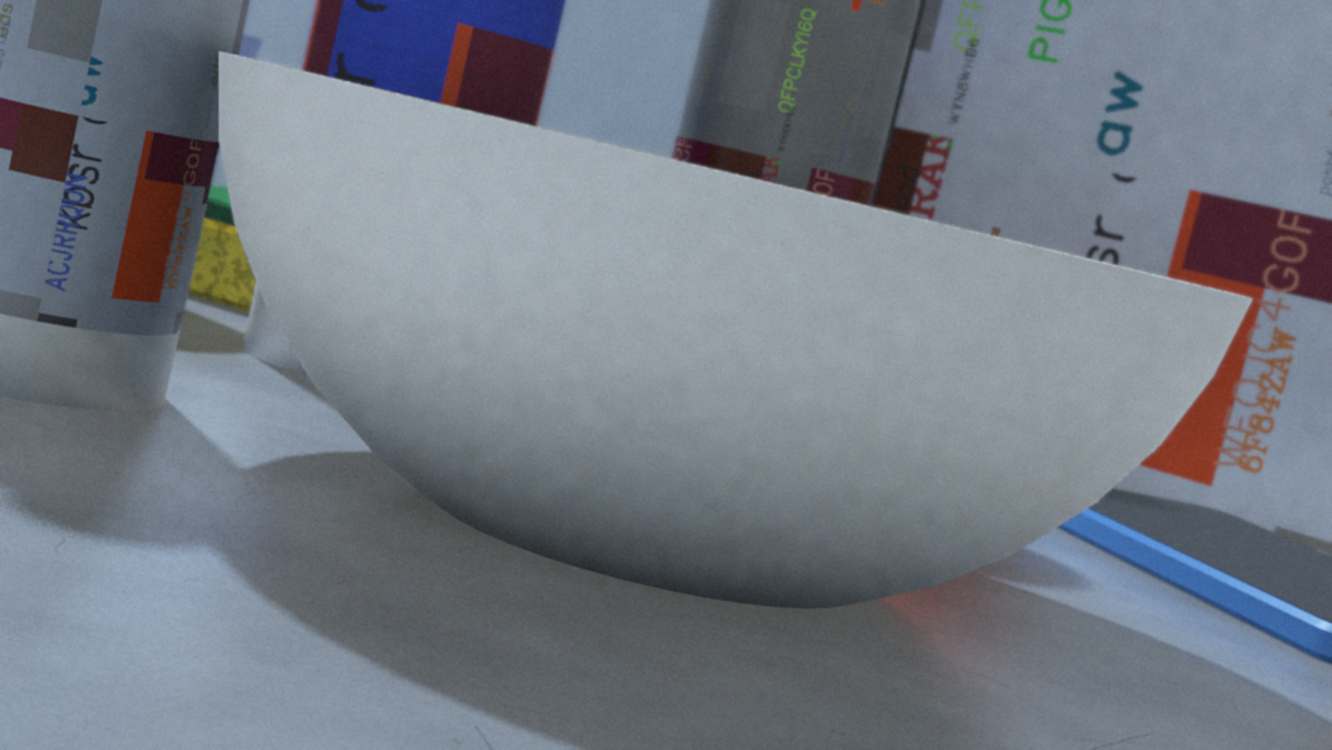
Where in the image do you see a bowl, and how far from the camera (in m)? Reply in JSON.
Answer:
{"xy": [694, 348], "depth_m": 0.287}

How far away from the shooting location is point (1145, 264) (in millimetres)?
642

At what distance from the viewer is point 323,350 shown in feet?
1.077

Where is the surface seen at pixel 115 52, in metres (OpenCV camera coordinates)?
(-0.100, -0.059, 0.363)

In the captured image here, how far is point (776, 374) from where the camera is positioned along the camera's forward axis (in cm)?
28.8

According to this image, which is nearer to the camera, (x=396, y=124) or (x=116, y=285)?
(x=396, y=124)

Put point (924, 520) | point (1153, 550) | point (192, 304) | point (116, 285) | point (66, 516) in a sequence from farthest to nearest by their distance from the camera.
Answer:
point (192, 304)
point (1153, 550)
point (116, 285)
point (924, 520)
point (66, 516)

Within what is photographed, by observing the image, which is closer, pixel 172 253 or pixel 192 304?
pixel 172 253

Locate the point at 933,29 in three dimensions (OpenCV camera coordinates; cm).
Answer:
(9.2, -11.9, 68.6)

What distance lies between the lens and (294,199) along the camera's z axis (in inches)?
12.35

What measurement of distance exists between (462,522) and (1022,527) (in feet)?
0.320

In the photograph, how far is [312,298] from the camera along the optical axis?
321mm

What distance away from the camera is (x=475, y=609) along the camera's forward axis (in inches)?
11.59

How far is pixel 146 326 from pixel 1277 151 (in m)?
0.380

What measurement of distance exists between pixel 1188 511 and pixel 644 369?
0.314 meters

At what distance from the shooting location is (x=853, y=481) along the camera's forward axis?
0.303 m

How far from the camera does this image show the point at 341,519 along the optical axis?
0.333 m

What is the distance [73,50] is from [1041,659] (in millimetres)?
205
